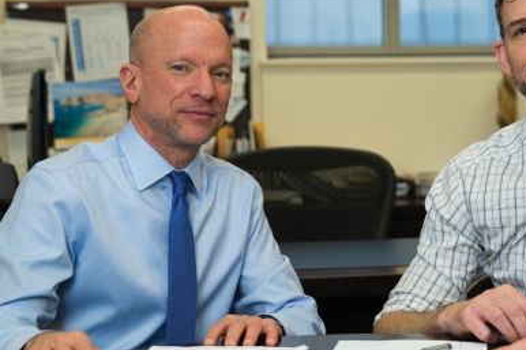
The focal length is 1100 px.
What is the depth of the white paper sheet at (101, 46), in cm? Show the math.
Edges: (97, 3), (97, 80)
Physical size ≈ 29.5 cm
Size in the image = 80 - 3 = 77 px
Distance from the camera = focal length * physical size / size in the image = 1100 * 29.5 / 77 = 421.4 cm
